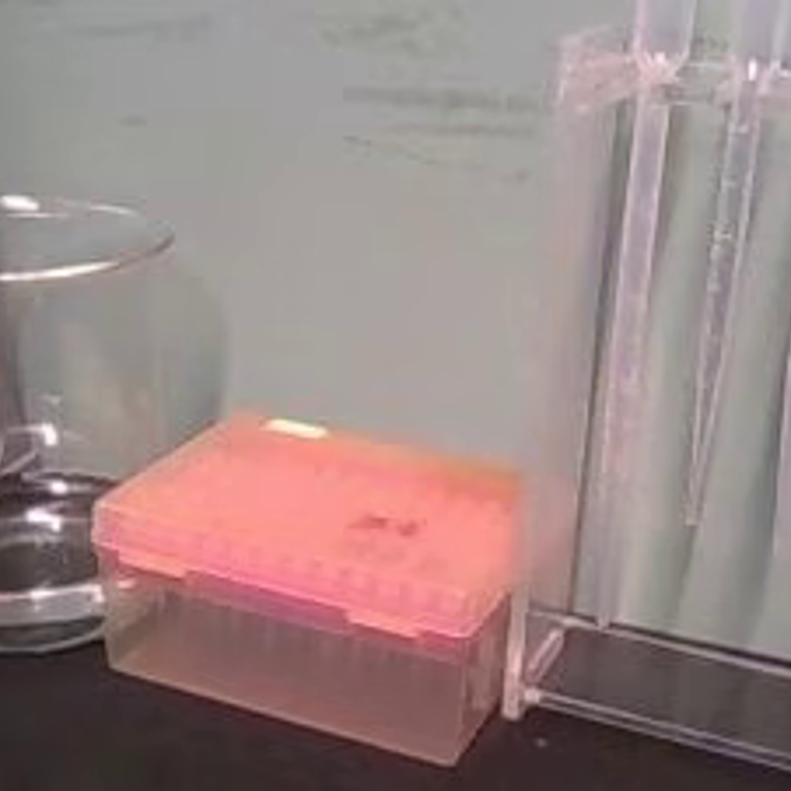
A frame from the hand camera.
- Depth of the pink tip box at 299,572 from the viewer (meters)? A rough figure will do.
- Depth: 0.37 meters.
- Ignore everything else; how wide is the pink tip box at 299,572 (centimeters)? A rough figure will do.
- About 12 centimeters across.
